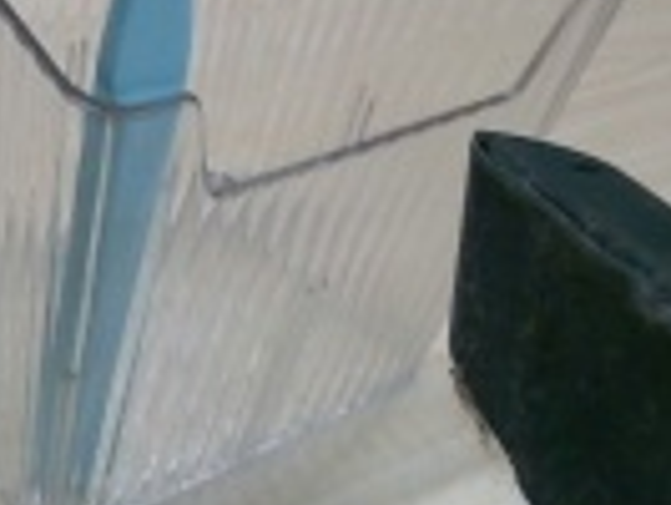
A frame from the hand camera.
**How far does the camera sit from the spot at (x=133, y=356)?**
approximately 17.1 cm

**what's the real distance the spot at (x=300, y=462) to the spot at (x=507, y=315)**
approximately 14.0 cm

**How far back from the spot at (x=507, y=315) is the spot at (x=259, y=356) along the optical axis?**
approximately 9.6 cm

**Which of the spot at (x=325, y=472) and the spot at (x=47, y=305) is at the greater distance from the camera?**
the spot at (x=325, y=472)

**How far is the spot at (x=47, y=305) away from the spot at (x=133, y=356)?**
approximately 1.9 cm

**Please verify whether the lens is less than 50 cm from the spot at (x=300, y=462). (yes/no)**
yes

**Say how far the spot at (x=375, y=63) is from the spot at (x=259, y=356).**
approximately 7.5 cm

